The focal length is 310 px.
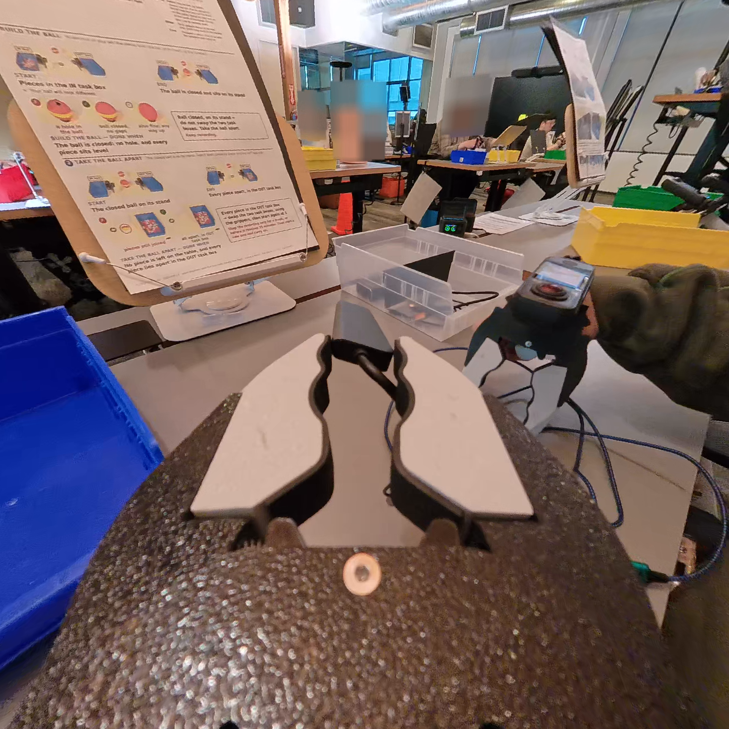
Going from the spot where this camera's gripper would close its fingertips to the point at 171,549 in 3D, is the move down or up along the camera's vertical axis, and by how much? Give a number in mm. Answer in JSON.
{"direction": "down", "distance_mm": 44}

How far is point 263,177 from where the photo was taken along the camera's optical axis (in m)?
0.47

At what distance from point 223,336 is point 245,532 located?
19.04 inches

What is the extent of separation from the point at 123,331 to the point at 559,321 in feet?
1.96

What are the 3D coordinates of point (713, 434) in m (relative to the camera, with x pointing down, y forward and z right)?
(0.083, 0.364, 0.415)

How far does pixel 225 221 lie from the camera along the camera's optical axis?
1.411 feet

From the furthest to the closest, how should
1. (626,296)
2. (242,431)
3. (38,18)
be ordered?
(38,18) > (626,296) > (242,431)

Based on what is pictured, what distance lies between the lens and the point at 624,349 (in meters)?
0.30

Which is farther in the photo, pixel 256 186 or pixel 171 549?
pixel 256 186

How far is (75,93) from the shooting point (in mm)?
336

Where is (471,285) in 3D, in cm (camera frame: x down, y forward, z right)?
(-15.8, 61.5, 21.6)

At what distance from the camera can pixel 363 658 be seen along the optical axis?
4.1 centimetres

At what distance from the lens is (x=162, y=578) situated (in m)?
0.05

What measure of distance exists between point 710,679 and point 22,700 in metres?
0.41

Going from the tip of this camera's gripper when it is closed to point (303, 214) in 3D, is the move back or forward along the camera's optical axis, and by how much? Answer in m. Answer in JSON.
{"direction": "forward", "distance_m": 0.359}

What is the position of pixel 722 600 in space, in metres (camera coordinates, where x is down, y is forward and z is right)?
(0.167, 0.216, 0.253)

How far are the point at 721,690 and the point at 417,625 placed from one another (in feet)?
0.94

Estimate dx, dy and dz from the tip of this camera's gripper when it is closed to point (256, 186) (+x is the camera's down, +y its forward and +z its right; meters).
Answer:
(-0.255, 0.314, -0.162)

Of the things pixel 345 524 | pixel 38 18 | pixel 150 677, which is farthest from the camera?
pixel 38 18

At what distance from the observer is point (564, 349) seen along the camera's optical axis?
0.944 feet

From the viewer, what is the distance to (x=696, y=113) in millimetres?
2068

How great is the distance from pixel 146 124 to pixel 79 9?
0.395 ft

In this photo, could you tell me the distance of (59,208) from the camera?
32.9 cm

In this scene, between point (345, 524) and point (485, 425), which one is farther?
point (345, 524)

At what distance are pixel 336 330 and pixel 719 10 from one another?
27.139 ft

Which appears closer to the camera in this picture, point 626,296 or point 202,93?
point 626,296

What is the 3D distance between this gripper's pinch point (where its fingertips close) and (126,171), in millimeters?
418
